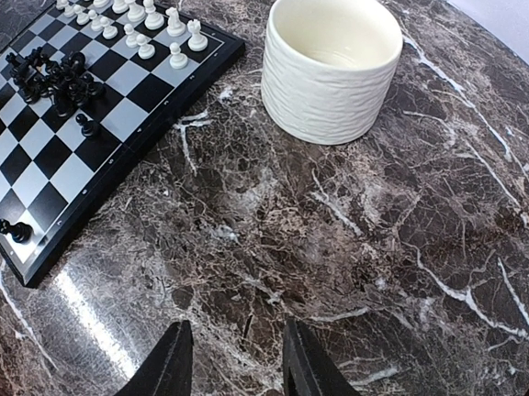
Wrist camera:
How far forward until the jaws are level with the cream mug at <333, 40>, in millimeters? around 193 millimeters
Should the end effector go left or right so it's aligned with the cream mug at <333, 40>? right
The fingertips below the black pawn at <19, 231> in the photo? yes
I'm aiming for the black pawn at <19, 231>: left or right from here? left
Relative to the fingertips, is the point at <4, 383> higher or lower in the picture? lower
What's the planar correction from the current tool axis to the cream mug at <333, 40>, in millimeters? right by 77 millimeters / up by 87 millimeters
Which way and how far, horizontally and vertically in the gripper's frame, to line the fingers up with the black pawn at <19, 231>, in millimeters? left by 172 millimeters / down by 40 millimeters
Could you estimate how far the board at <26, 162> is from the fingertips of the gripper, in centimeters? around 24.5 centimeters
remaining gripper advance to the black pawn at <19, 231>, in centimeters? around 10.4 centimeters
